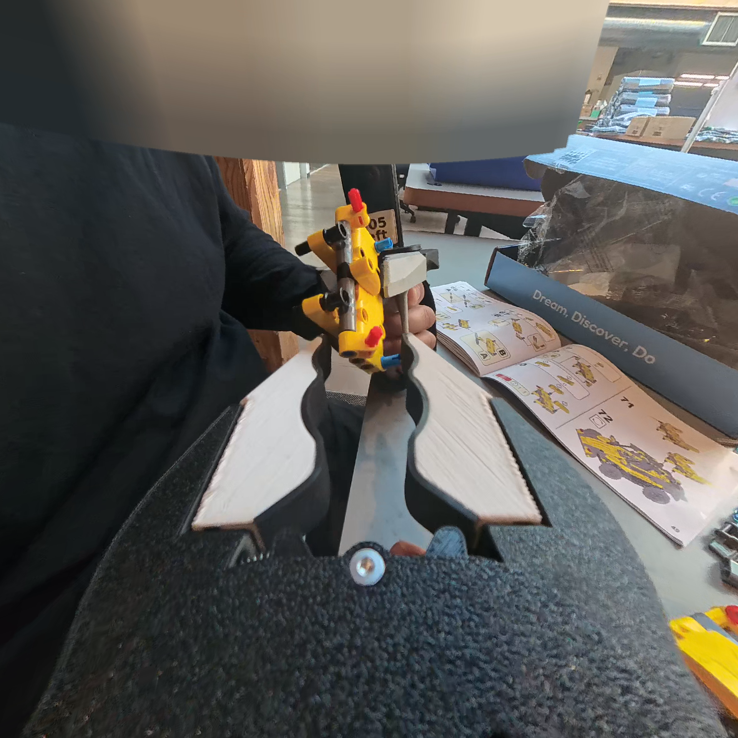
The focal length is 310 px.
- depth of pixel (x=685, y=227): 32.4 cm
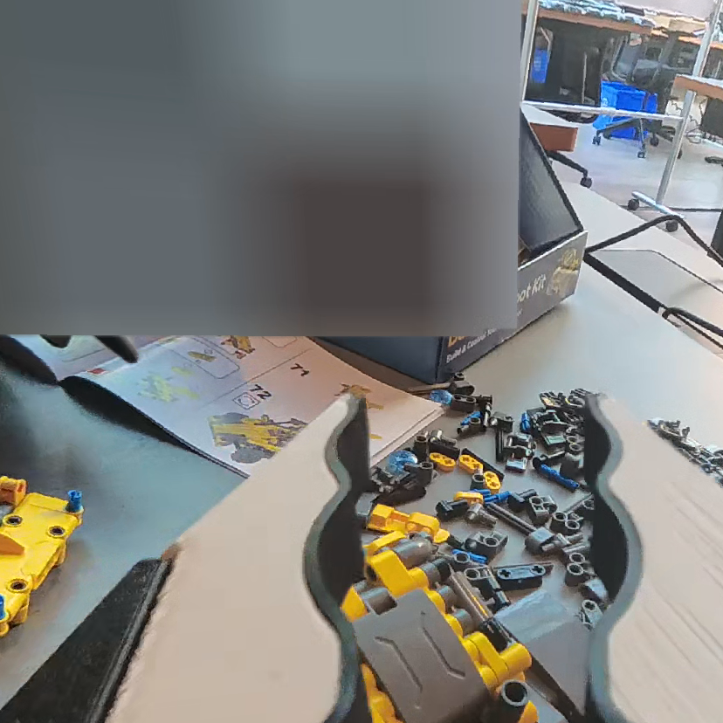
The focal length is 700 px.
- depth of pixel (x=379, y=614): 17.6 cm
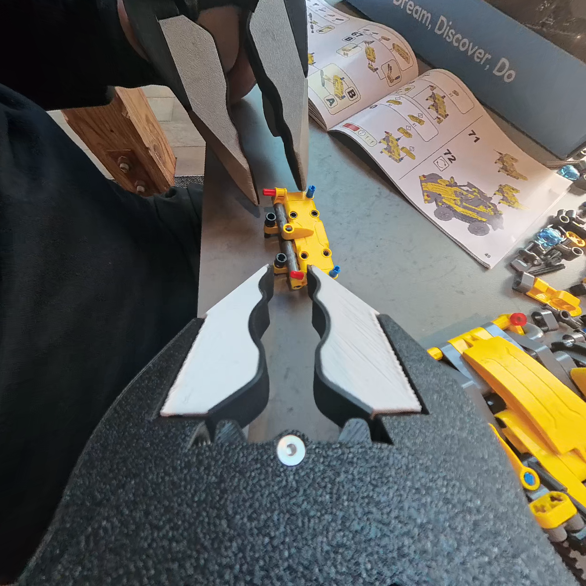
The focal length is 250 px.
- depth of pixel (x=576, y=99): 19.8 cm
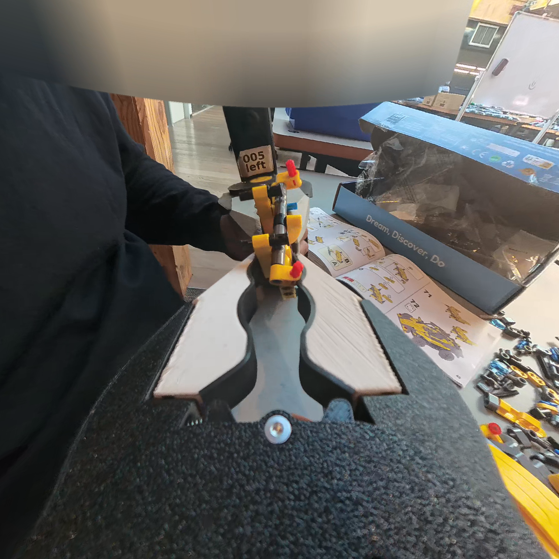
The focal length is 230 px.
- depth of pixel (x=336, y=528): 3.9 cm
